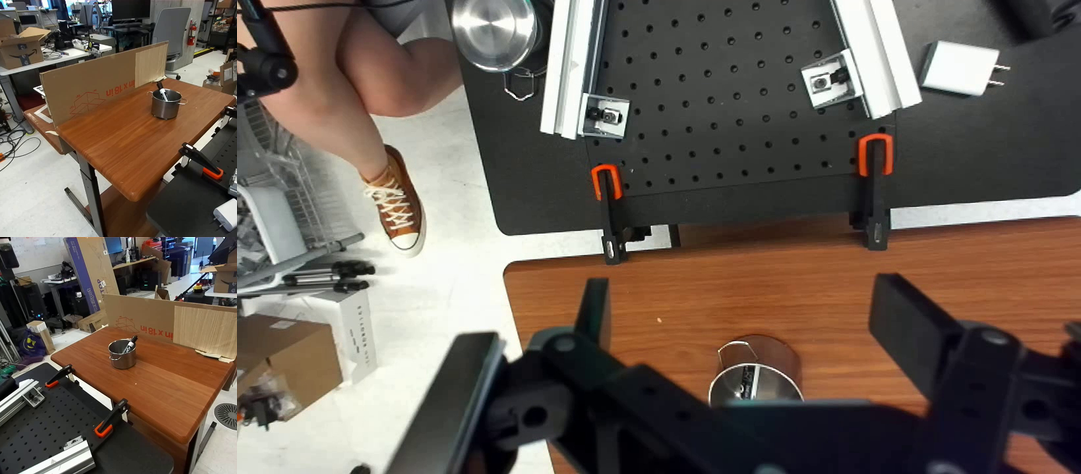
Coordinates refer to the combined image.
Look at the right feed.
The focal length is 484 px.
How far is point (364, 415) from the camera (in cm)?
208.3
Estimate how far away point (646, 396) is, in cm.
8.8
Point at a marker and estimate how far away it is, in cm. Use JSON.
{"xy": [749, 383], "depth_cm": 47.2}
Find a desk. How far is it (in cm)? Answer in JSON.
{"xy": [659, 295], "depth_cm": 55.4}
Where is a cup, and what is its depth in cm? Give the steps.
Pixel: (777, 355)
Edge pixels: (717, 372), (801, 364)
Apparent span = √((801 − 717)² + (372 − 364)²) = 84 px
Real span ≈ 9.1 cm
Distance = focal length × real span / apparent span = 484 × 9.1 / 84 = 52.4 cm
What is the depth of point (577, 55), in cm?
48.1
